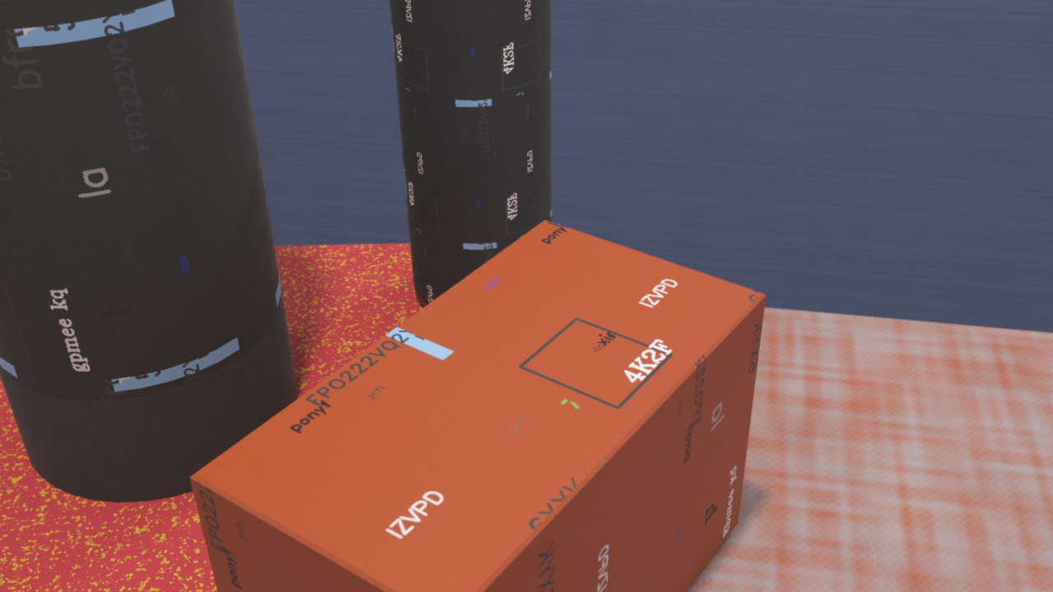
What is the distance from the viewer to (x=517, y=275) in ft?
0.95

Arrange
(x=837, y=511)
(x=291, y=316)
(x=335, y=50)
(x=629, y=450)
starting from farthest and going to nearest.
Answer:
(x=335, y=50), (x=291, y=316), (x=837, y=511), (x=629, y=450)

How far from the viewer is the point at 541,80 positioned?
372mm

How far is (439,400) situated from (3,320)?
0.458 feet

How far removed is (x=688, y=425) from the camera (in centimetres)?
26.6

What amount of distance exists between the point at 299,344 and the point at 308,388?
0.03 meters

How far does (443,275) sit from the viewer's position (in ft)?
1.32

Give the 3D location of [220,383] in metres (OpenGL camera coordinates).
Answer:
(-0.090, -0.026, -0.331)

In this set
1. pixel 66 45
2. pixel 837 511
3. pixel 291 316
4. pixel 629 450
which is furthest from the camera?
pixel 291 316

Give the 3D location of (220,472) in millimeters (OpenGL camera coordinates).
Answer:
(-63, -36, -230)

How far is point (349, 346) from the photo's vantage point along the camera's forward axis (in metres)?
0.40

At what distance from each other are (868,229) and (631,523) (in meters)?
0.57

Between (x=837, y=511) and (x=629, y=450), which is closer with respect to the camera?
(x=629, y=450)

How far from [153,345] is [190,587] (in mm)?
68

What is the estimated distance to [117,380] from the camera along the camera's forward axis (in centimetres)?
31.4

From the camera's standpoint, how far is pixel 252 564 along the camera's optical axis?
0.761ft

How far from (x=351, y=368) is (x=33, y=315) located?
0.10m

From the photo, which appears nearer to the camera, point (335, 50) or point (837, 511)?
point (837, 511)

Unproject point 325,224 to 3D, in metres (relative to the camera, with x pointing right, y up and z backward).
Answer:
(-0.153, 0.054, -0.853)

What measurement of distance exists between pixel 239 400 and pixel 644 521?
140 millimetres

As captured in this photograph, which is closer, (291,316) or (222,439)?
(222,439)

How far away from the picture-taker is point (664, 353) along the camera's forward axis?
26.2 cm

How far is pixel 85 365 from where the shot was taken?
31.1 centimetres
